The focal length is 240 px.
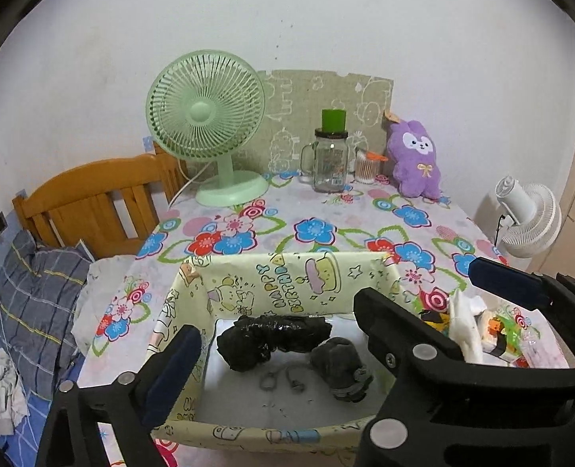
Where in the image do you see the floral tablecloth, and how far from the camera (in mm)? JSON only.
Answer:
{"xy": [316, 220], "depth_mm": 442}

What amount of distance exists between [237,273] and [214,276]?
24mm

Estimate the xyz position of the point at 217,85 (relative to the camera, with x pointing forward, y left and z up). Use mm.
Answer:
(331, 113, 242)

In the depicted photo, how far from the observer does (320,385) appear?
19.4 centimetres

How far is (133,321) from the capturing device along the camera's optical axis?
10.27 inches

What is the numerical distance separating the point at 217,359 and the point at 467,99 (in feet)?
2.83

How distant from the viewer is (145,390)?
60 mm

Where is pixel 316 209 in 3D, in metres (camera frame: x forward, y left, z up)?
(0.478, -0.056, 0.048)

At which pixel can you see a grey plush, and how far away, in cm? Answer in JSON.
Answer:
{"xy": [338, 365], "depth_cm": 16.2}

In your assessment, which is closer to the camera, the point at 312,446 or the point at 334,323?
the point at 312,446

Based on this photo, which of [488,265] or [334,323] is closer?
[488,265]

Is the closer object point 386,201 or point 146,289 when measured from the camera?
point 146,289

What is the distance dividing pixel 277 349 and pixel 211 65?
41.3 centimetres

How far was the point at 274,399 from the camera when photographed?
0.599 feet

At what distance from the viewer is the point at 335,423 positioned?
16.1 centimetres

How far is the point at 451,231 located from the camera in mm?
414

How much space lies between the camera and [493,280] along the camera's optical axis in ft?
0.34

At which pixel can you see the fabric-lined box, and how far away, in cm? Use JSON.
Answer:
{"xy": [254, 283], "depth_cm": 22.2}

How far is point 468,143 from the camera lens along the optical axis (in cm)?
58.1

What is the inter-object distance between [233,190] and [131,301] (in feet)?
1.02

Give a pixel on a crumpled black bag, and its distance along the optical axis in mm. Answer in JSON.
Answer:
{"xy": [270, 339], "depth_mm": 199}
